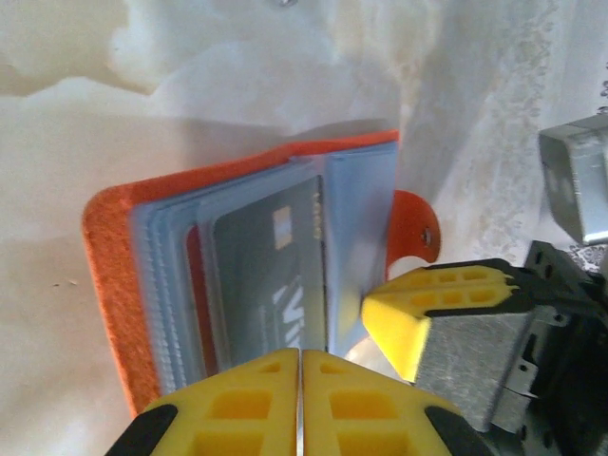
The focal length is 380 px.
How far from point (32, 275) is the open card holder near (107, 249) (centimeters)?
1.7cm
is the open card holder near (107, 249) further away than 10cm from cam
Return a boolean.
False
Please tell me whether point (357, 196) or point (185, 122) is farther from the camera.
Point (357, 196)
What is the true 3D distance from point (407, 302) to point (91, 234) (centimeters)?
12.7cm
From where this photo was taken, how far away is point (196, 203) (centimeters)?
8.0cm
